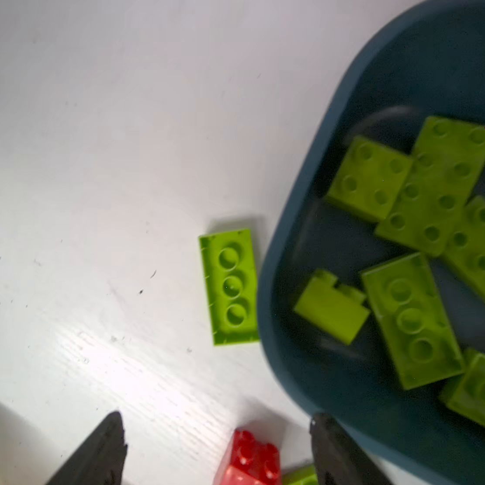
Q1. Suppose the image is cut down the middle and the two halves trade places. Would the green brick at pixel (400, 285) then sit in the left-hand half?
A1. Yes

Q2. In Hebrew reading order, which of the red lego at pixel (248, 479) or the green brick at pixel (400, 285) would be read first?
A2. The green brick

